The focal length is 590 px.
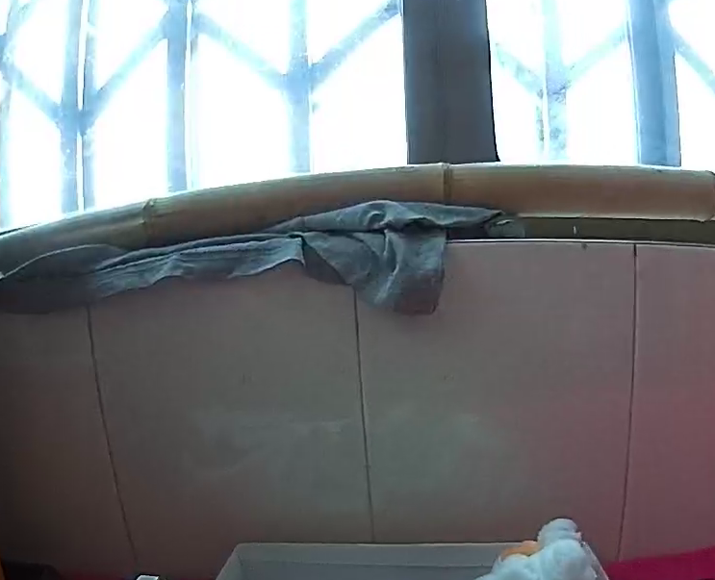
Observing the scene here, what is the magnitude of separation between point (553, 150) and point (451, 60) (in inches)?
6.61

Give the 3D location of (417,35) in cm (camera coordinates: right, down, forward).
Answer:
(4.9, -24.4, 52.5)

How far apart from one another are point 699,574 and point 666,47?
22.26 inches

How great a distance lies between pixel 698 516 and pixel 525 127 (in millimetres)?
425

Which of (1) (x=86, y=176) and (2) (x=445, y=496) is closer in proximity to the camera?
(2) (x=445, y=496)

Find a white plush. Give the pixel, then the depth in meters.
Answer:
(549, 562), 0.277 meters

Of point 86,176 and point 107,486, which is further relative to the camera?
point 86,176

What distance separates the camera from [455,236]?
0.41m

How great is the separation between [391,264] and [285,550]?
210 millimetres

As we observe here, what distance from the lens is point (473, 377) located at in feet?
1.31

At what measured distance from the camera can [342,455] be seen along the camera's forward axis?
407 mm

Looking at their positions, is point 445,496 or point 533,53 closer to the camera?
point 445,496

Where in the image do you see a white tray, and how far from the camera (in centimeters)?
(280,567), 38.5 centimeters

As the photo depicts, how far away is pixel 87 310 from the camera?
40.7 cm

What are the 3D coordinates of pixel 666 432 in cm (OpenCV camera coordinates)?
(23.4, 10.0, 39.6)

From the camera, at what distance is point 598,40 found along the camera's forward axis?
59.0 cm

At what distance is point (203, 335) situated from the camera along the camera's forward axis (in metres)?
0.41

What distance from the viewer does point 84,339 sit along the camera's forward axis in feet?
1.34

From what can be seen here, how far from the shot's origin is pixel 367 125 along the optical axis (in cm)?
61.5
